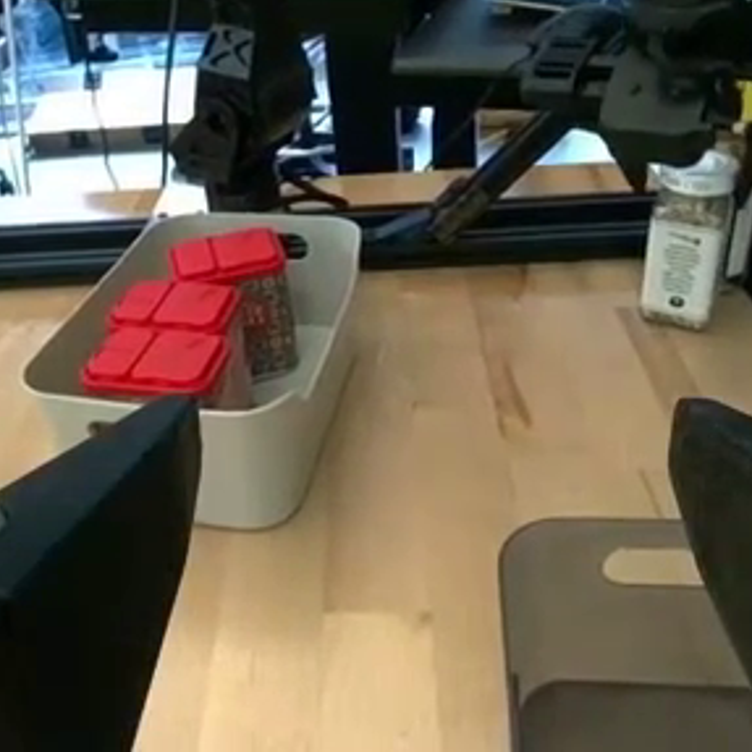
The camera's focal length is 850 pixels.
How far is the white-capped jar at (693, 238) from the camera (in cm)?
49.2
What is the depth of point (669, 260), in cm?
52.9
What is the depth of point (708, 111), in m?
0.41
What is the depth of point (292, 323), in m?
0.50
